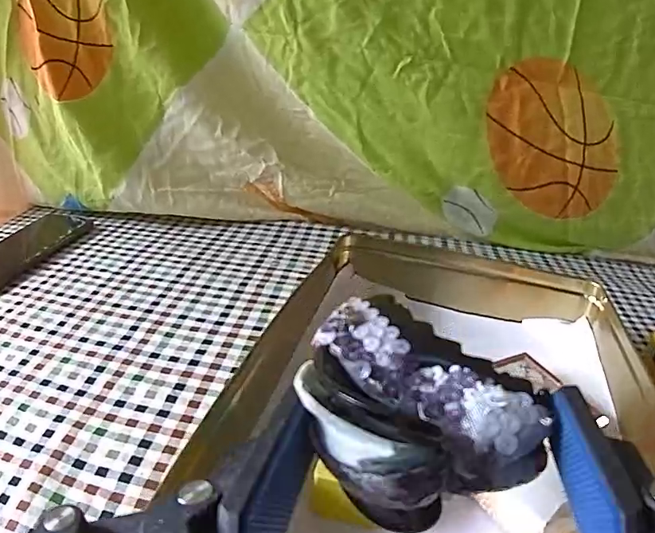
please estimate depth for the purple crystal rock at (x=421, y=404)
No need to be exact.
10 cm
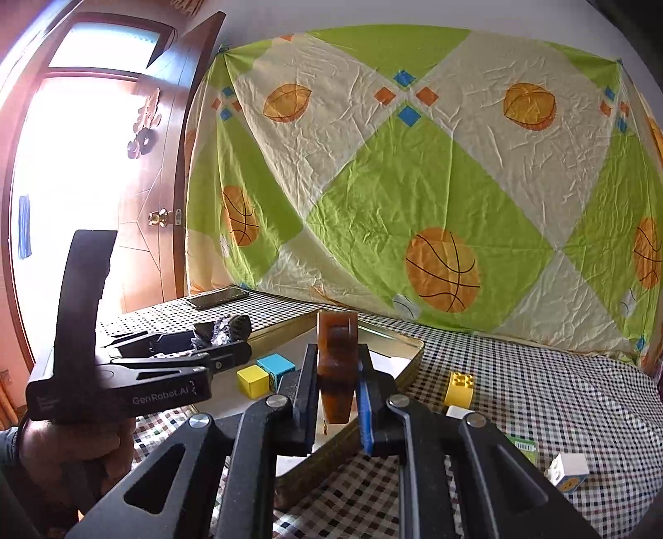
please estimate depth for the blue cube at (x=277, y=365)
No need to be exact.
29 cm
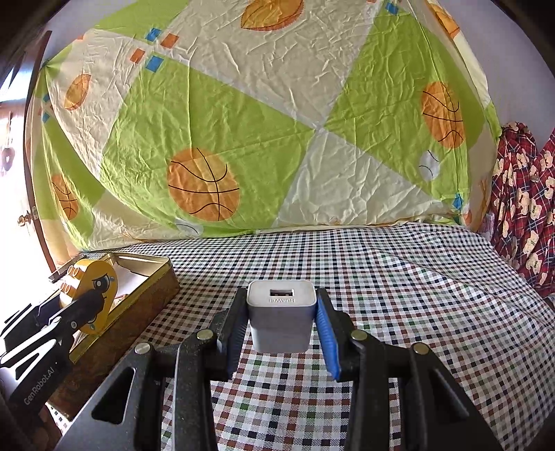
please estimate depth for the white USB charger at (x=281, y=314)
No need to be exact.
11 cm
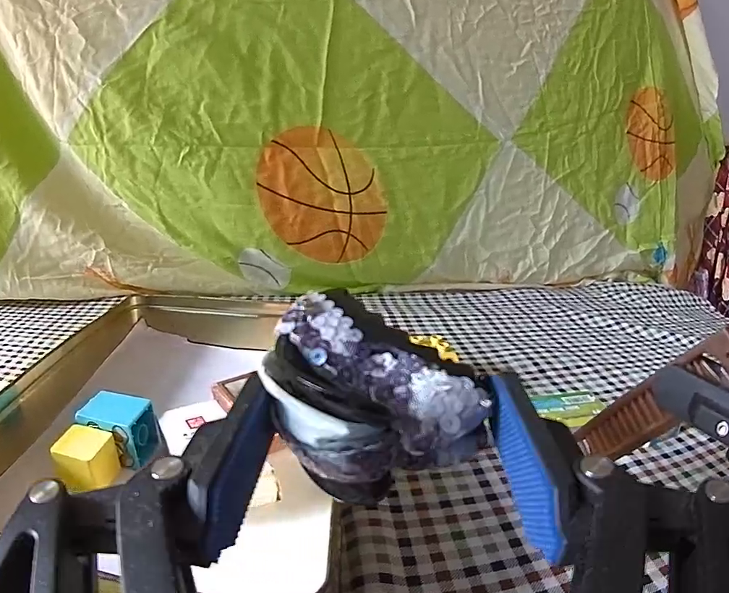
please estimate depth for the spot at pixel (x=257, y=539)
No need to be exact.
18 cm
